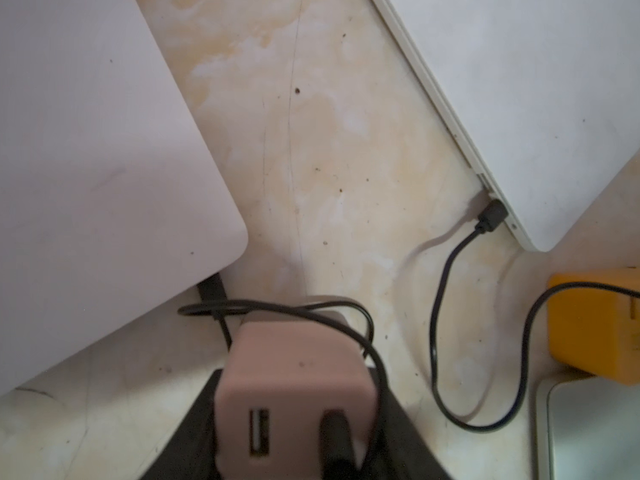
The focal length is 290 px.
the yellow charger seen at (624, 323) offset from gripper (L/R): Right: 164 mm.
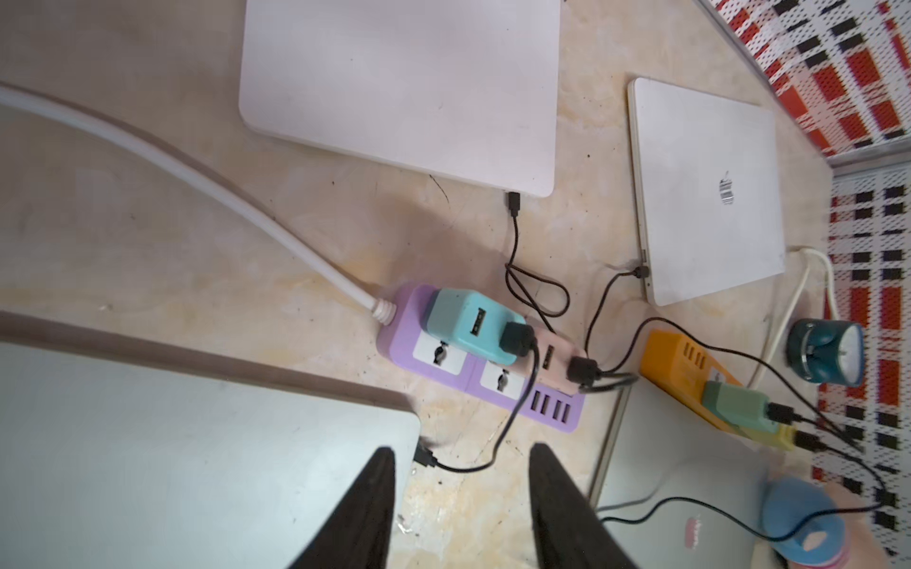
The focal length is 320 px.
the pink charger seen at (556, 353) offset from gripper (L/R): Right: 53 mm.
